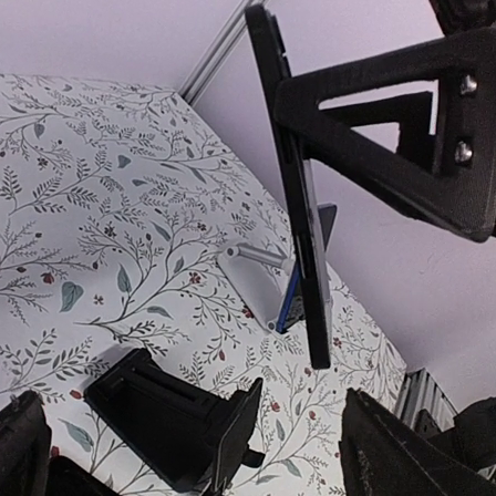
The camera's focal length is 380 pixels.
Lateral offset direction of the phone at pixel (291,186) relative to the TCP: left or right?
right
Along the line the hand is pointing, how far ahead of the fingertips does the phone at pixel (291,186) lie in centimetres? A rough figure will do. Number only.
6
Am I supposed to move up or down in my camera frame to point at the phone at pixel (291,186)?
up
